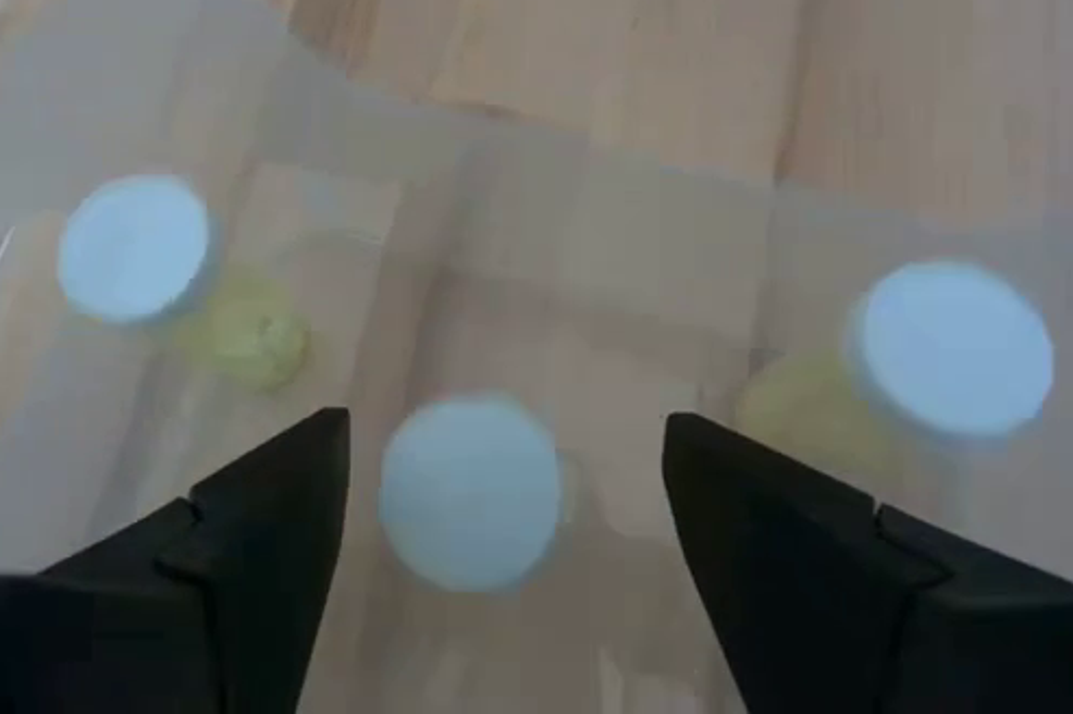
<question>Is a leftward sweep from the image centre the one that risks meeting the bottle at (149,279)?</question>
<answer>Yes</answer>
<question>Which side edge, right or left, would the white cap at (142,238) leave the frame through if it took the shortest horizontal path out?</question>
<answer>Left</answer>
<question>To put the bottle at (149,279) dead centre, is aiming the camera a bit more to the left the correct fix?</question>
<answer>Yes</answer>
